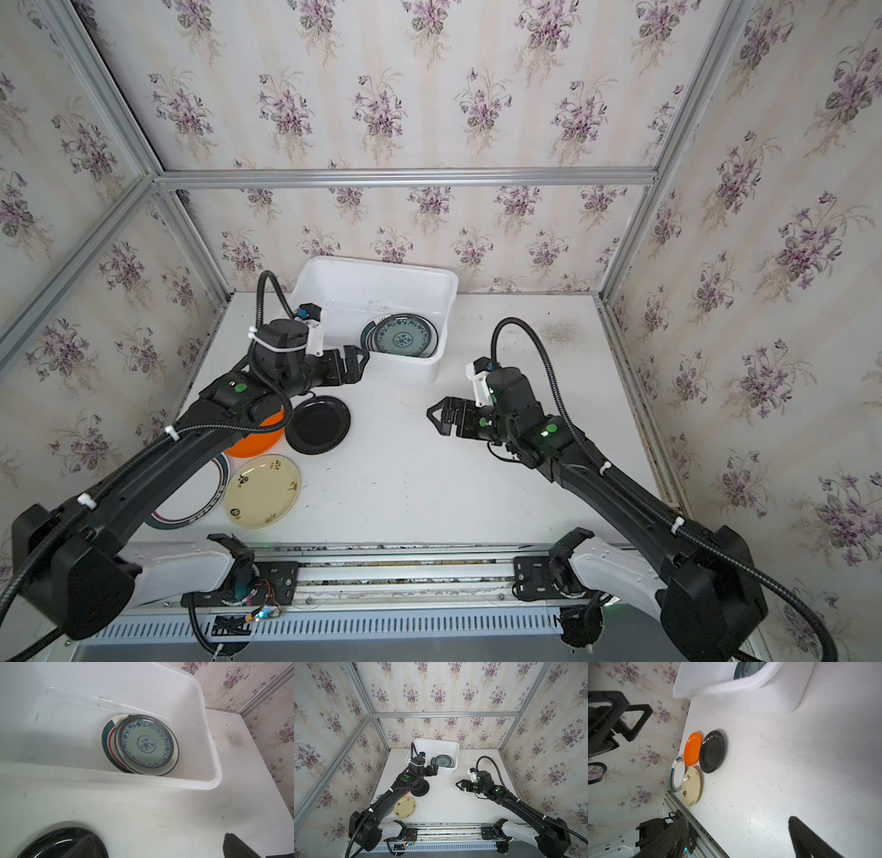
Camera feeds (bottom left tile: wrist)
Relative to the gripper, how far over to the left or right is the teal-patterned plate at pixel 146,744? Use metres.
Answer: left by 0.040
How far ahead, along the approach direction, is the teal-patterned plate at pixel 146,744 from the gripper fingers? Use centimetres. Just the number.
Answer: 30.0
